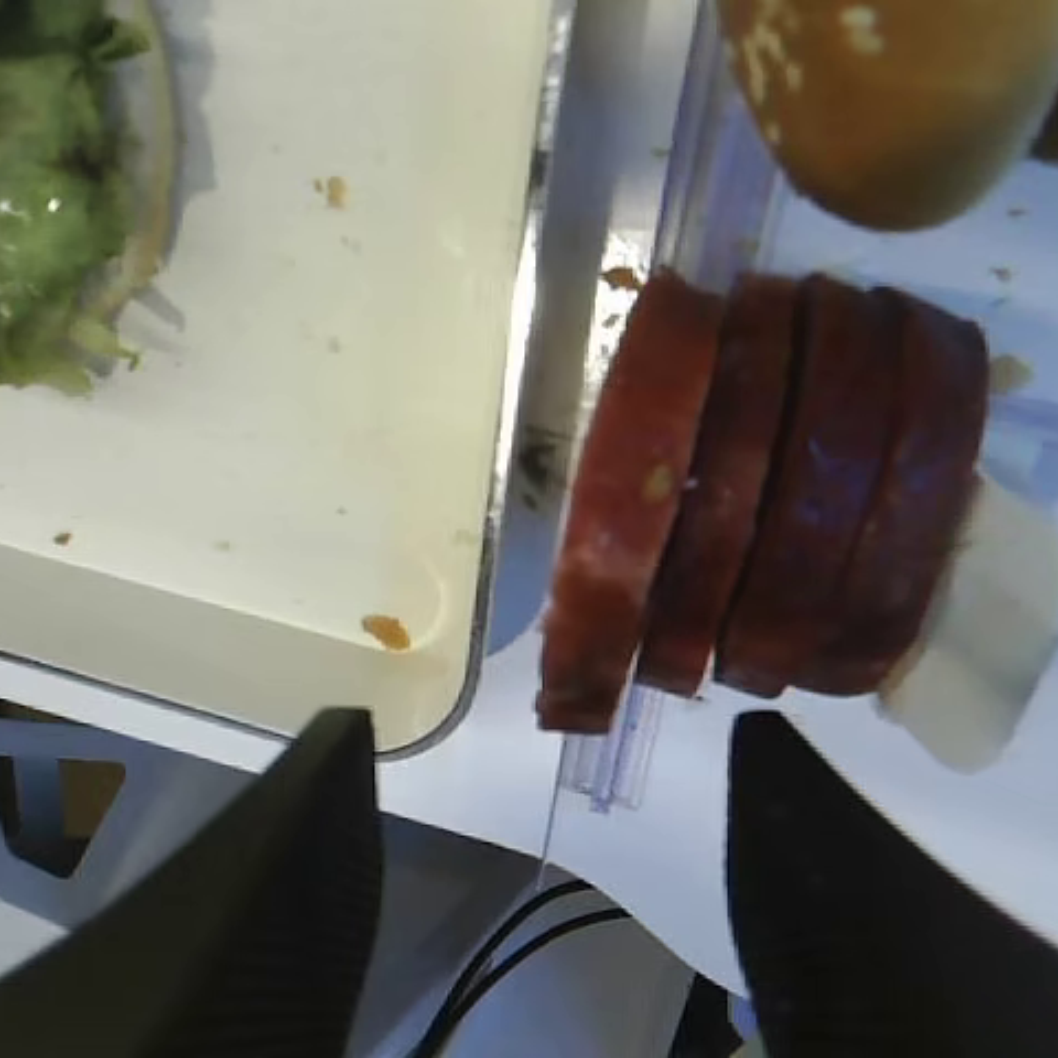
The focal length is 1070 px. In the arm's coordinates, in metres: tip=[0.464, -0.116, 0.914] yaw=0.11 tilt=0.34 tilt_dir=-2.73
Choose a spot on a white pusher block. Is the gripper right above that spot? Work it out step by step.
White pusher block: pixel (990, 620)
Where the gripper would land: (593, 708)
Error right in the picture ≈ 0.045 m
Error up in the picture ≈ 0.007 m
Picture right, in the arm's axes = (cos(yaw), sin(yaw)) = (cos(0.11), sin(0.11)) = (0.994, 0.110)
Picture up, in the arm's axes = (-sin(yaw), cos(yaw)) = (-0.110, 0.994)
Move = error right × picture right + error up × picture up = 0.045 × (0.994, 0.110) + 0.007 × (-0.110, 0.994) = (0.044, 0.012) m
Target = tip + move = (0.464, -0.116) + (0.044, 0.012) = (0.508, -0.104) m
Distance to move = √(0.044² + 0.012²) = 0.046 m
Lined up (within 0.02 m)? 0.046 ≥ 0.02, so no
